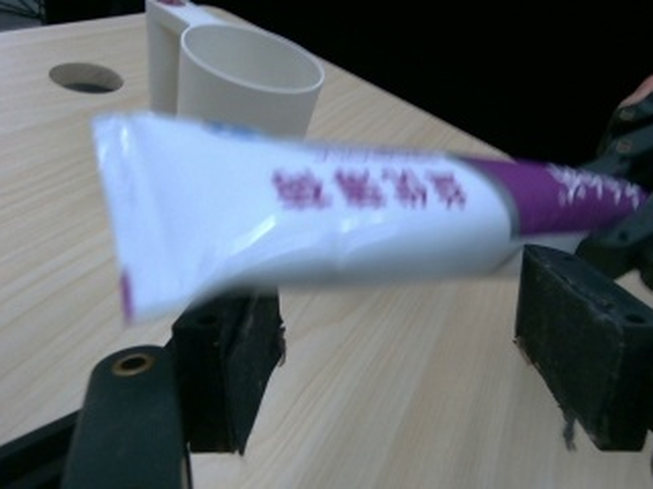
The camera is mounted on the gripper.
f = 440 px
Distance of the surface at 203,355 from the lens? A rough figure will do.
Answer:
That's 7 cm.
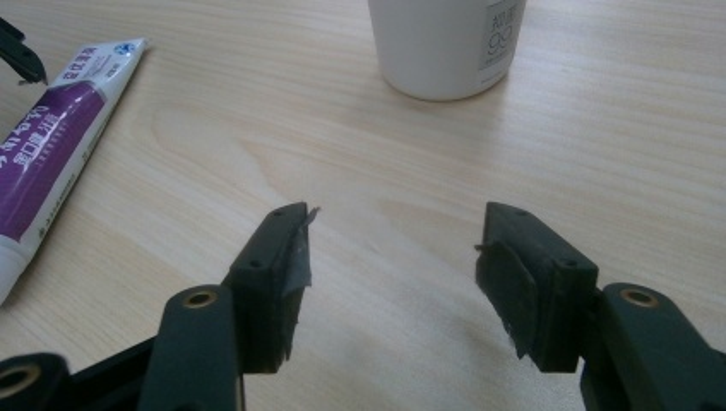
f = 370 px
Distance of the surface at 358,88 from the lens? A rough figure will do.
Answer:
That's 20 cm.
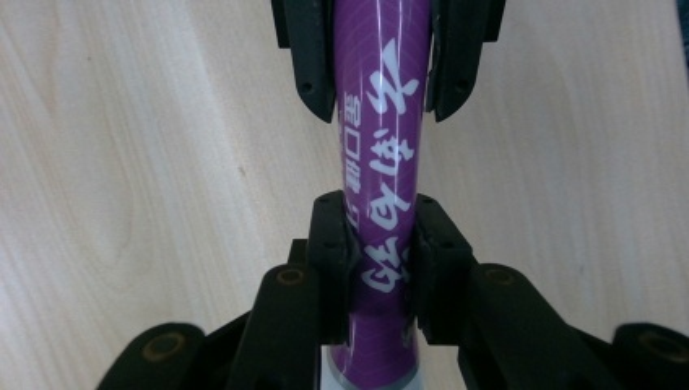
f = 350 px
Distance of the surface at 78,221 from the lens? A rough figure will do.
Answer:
That's 16 cm.
